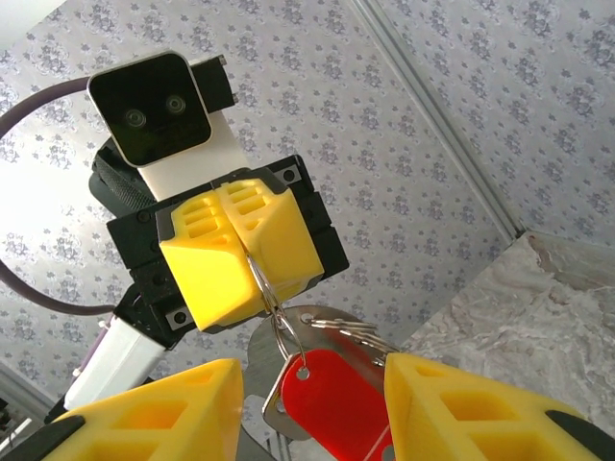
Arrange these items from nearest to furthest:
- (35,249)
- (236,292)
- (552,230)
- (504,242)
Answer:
(236,292), (35,249), (552,230), (504,242)

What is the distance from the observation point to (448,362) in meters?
0.704

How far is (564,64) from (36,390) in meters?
1.082

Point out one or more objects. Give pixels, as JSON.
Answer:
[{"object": "keyring", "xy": [278, 331]}, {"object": "red key", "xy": [332, 408]}]

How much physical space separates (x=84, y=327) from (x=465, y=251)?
85.8 centimetres

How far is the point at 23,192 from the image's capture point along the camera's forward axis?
69.2cm

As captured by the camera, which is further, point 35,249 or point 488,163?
point 488,163

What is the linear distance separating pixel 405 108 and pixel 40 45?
0.701m

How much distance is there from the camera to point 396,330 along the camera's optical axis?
0.902 meters

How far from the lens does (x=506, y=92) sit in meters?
0.620

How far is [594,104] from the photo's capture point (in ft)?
1.649

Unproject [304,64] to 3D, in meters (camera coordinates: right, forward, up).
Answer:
(-0.009, 0.755, 0.336)

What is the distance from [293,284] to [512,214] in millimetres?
886

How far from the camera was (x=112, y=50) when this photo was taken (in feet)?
2.236

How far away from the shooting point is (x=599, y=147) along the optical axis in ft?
1.794

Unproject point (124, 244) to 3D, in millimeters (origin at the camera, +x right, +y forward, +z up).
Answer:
(-85, 171, -6)

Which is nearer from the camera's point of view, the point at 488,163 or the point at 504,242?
the point at 488,163

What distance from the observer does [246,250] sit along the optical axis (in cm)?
11.3
